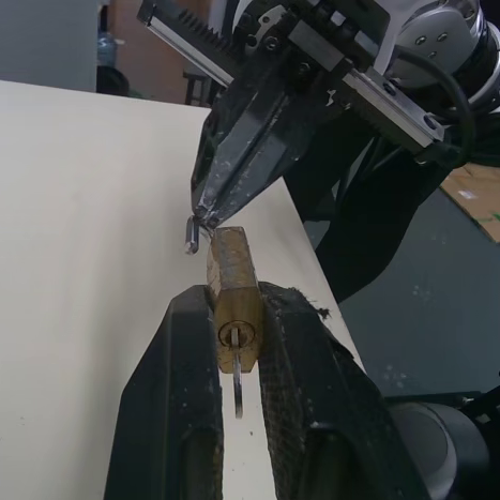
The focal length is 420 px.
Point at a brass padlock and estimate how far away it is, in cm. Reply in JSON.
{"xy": [232, 288], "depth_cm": 8.8}
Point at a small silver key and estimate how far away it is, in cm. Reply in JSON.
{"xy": [237, 375], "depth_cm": 9.1}
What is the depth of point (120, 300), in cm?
27.1
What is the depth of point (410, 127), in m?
0.15
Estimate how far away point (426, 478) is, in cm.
32.2
